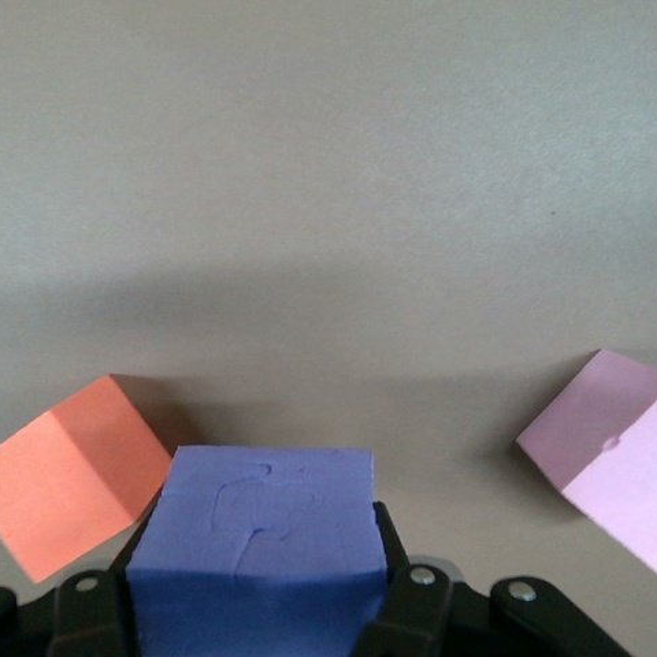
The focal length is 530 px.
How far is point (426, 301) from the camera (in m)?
0.26
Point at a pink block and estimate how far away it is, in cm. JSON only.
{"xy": [627, 444], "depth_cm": 20.1}
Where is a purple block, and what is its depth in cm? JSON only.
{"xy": [260, 560], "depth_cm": 11.5}
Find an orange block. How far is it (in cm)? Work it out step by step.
Pixel: (80, 472)
Edges: (31, 424), (110, 537)
Span in the image = sqrt((110 - 31)**2 + (537 - 424)**2) = 138 px
Actual span ~ 6.0 cm
Distance = focal length * actual span / span in the image = 530 * 6.0 / 138 = 23.0 cm
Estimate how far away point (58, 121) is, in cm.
25.7
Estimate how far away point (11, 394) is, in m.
0.29
